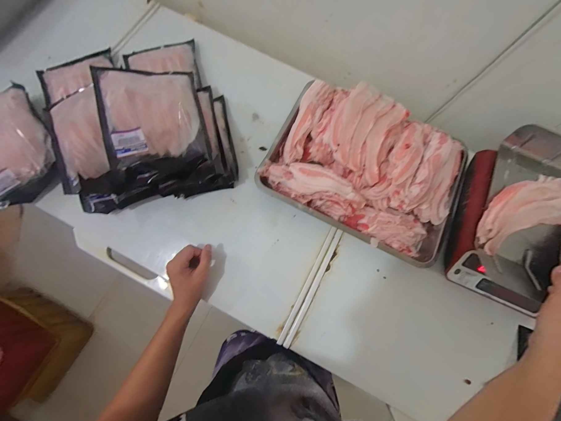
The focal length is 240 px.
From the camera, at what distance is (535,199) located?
47.7 cm

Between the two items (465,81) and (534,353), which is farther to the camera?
(465,81)

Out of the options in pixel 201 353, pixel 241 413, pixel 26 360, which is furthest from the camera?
pixel 201 353

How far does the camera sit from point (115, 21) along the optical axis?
0.823 meters

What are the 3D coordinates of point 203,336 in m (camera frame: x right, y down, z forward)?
(-0.444, 0.732, 1.389)

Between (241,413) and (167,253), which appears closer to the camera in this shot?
(241,413)

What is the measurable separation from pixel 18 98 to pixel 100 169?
0.345 meters

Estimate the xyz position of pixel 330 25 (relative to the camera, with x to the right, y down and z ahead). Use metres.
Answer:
(0.125, -0.463, 0.601)

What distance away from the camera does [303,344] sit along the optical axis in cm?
51.3

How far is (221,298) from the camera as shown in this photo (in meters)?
0.528

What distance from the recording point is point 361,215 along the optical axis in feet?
1.817

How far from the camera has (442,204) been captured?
1.816ft

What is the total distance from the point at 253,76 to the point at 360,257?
546 mm

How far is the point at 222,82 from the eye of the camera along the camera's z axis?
64.7 centimetres

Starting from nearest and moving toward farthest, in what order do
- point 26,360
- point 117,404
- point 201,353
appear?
point 117,404 < point 26,360 < point 201,353

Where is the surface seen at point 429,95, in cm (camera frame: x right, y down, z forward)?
(38.7, -30.0, 62.6)

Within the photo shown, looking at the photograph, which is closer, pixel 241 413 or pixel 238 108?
pixel 241 413

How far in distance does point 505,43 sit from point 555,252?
1.409ft

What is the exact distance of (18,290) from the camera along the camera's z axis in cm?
134.3

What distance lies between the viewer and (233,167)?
57.0 cm

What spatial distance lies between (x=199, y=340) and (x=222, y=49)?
4.664 ft

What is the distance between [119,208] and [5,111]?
0.300 metres

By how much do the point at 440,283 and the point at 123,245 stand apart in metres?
0.738
